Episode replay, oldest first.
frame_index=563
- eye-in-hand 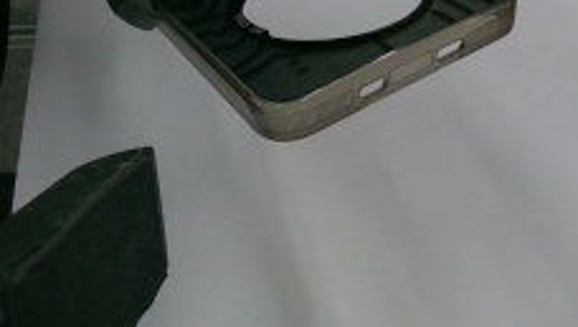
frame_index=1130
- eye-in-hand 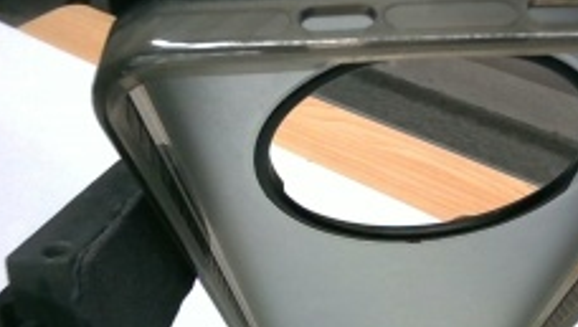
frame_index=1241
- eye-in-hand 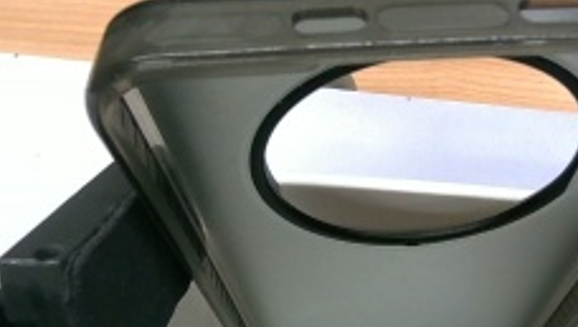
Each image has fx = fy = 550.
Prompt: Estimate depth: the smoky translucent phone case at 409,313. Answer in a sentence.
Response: I'd say 106 millimeters.

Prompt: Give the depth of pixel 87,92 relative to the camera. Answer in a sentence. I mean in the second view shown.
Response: Its depth is about 543 millimeters.

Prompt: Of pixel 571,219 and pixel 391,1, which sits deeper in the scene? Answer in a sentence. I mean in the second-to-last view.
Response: Pixel 571,219 lies farther out.

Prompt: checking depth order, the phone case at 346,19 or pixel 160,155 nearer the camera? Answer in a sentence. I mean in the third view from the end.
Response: Pixel 160,155 is the nearer one.

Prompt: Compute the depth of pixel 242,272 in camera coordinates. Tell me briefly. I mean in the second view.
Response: Close to 93 millimeters.

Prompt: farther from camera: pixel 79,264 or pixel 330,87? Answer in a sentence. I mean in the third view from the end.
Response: My answer is pixel 330,87.

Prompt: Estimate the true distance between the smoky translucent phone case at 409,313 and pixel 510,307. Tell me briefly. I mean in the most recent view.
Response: approx 20 millimeters

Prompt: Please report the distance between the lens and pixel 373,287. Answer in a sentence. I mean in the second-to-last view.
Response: Pixel 373,287 sits about 96 millimeters away.

